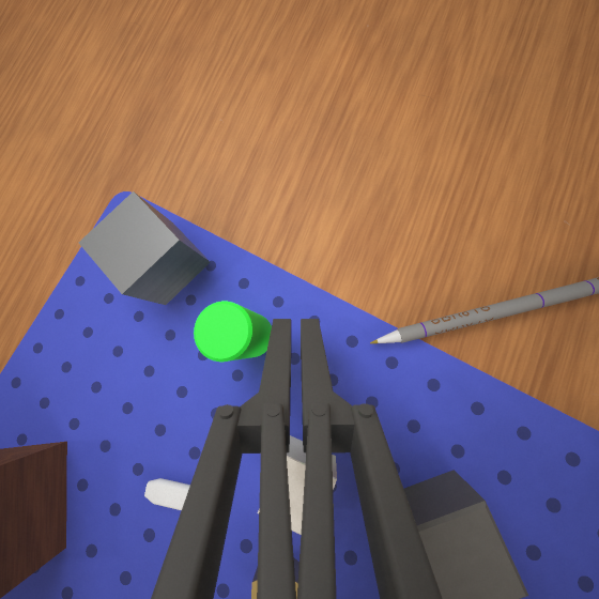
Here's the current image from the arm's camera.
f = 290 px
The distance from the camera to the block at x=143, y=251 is 0.144 m.
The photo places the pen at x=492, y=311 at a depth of 0.152 m.
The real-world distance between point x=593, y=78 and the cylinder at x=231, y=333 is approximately 0.263 m.
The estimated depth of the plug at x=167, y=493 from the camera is 0.157 m.
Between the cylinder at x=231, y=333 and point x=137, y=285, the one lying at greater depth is point x=137, y=285.
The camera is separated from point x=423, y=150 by 0.180 m.
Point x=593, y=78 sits 0.176 m from the camera.
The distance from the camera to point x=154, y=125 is 0.203 m.
